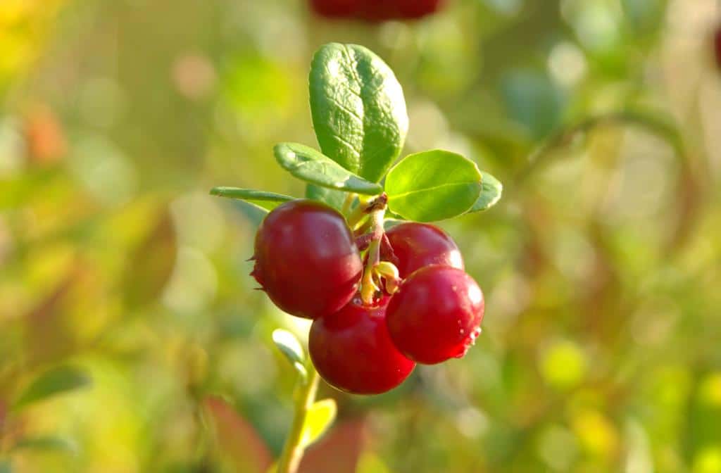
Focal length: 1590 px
Prompt: What's the depth of the cluster of red berries seen at (338, 310) in this frame? (Unit: m) Just the number.
Response: 0.128

Prompt: Please give distance of the green leaf seen at (358, 109) from the cluster of red berries seen at (338, 310). (Unit: m) Just the number.
Response: 0.016

Prompt: distance camera the cranberry seen at (307, 259)
(Unit: m) Just the number.
Response: 0.122

Prompt: Estimate depth: the point at (312, 236). (Unit: m) Just the number.
Response: 0.121

